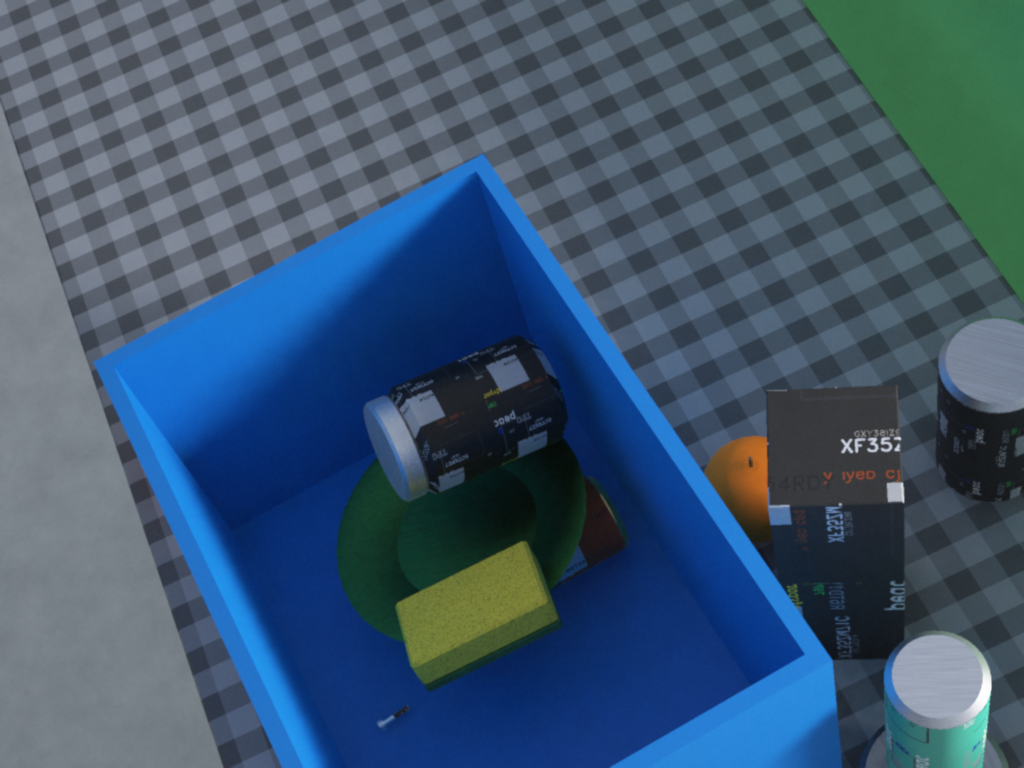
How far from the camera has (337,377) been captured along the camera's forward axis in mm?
1153

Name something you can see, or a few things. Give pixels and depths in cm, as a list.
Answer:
- can (936, 702): 90.2 cm
- jar (466, 418): 105.5 cm

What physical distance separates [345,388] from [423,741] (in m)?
0.23

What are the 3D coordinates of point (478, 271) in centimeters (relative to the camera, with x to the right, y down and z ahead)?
(-2.1, -7.1, 114.0)

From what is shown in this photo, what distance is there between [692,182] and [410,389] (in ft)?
1.13

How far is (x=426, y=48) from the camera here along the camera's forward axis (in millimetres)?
1423

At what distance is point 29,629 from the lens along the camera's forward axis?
2317mm

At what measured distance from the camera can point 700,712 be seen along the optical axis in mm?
1097

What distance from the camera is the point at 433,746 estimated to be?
111.8cm

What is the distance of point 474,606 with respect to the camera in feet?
3.41

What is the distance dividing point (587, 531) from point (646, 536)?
0.06 metres

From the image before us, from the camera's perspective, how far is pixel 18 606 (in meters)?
2.34

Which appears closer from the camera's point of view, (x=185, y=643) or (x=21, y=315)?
(x=185, y=643)

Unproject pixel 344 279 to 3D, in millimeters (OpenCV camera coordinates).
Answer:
(-101, -63, 1083)

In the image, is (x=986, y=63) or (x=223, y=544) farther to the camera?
(x=986, y=63)

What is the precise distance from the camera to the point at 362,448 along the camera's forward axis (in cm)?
122.6

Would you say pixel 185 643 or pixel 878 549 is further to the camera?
pixel 185 643

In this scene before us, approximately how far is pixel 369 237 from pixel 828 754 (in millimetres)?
396
